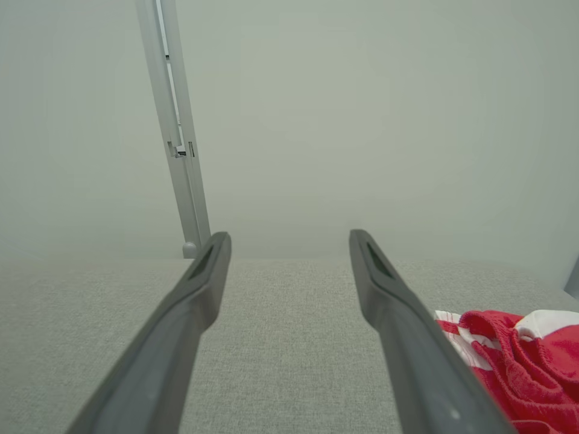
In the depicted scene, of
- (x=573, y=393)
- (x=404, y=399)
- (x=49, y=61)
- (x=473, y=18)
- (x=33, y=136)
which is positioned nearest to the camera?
(x=404, y=399)

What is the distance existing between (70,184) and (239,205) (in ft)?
1.456

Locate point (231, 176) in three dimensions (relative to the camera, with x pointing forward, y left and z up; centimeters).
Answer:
(70.8, 13.8, 9.6)

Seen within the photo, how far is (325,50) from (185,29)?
0.289 metres

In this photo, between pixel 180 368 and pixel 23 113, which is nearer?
pixel 180 368

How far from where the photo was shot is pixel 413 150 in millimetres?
661

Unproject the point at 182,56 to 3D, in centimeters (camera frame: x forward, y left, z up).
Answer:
(61.0, 22.5, 33.7)

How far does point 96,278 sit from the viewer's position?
1.382 ft

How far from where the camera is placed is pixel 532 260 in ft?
2.446

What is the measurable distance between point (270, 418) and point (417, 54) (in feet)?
2.155

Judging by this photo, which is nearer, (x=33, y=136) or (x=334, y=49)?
(x=334, y=49)

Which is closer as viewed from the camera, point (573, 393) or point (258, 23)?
point (573, 393)

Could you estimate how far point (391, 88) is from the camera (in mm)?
615

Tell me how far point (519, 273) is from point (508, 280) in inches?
1.57

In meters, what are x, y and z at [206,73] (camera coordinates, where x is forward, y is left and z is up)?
(0.621, 0.176, 0.305)

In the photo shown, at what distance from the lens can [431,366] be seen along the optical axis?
6.4 centimetres

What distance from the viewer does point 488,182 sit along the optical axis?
67.9cm

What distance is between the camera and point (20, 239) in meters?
0.811

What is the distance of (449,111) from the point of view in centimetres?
62.6

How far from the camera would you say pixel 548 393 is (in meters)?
0.201

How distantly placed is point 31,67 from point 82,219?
0.376 m

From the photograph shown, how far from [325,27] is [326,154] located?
0.251 meters

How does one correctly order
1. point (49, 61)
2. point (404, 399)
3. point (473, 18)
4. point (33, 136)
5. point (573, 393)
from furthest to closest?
point (33, 136)
point (49, 61)
point (473, 18)
point (573, 393)
point (404, 399)
